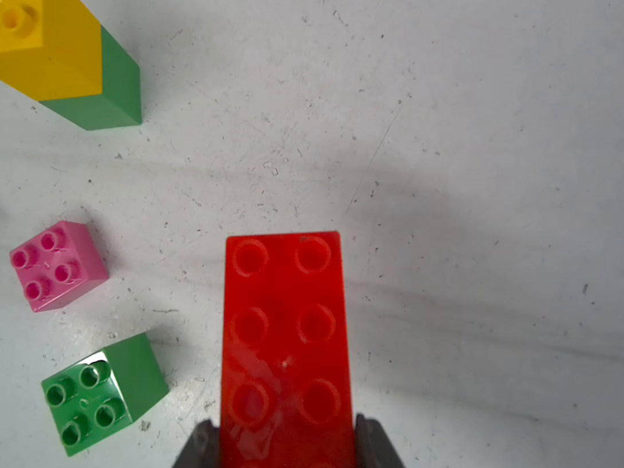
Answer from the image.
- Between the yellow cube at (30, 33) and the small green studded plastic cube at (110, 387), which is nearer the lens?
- the yellow cube
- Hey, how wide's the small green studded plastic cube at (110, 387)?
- 1.2 inches
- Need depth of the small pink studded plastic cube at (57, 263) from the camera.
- 7.1 inches
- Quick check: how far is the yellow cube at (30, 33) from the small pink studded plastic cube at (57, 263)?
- 3.7 inches
